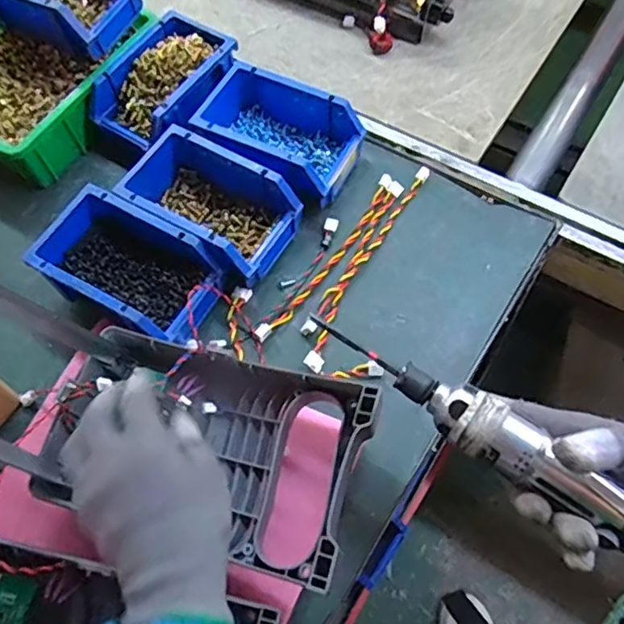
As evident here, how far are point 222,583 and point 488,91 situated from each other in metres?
0.64

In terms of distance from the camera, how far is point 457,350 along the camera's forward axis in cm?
56.9

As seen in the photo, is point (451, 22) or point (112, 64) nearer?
point (112, 64)

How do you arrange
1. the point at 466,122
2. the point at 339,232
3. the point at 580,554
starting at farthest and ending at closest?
the point at 466,122 → the point at 339,232 → the point at 580,554

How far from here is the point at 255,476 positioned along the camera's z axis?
0.50 m

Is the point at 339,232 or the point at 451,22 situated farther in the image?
the point at 451,22

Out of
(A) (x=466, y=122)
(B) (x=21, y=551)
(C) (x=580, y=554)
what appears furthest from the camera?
(A) (x=466, y=122)

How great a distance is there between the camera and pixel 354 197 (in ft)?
2.14

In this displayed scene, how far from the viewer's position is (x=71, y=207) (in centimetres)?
58.5

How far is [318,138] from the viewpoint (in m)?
0.67

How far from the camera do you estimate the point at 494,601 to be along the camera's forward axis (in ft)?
3.74

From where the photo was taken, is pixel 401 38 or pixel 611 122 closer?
pixel 611 122

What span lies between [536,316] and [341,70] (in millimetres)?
691

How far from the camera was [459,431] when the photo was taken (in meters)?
0.39

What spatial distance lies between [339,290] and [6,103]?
438mm

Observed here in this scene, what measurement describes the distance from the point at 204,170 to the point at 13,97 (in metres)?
0.25

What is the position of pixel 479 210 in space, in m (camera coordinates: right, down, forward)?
(0.180, -0.109, 0.640)

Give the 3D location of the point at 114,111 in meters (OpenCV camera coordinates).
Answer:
(-0.223, -0.226, 0.672)

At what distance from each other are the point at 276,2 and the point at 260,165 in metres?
0.36

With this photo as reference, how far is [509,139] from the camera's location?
37.74 inches

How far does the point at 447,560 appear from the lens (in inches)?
46.72

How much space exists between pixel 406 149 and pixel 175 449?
47.6 centimetres

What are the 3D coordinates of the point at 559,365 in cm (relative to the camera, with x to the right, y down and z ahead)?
(49.9, 10.8, 119.7)
